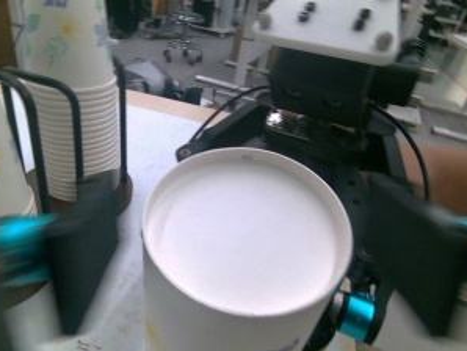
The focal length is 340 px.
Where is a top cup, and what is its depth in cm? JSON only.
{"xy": [68, 54], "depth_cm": 24.5}
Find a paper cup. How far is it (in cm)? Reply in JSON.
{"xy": [248, 240], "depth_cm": 8.8}
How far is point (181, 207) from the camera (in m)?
0.093
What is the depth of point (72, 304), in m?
0.072
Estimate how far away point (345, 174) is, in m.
0.155
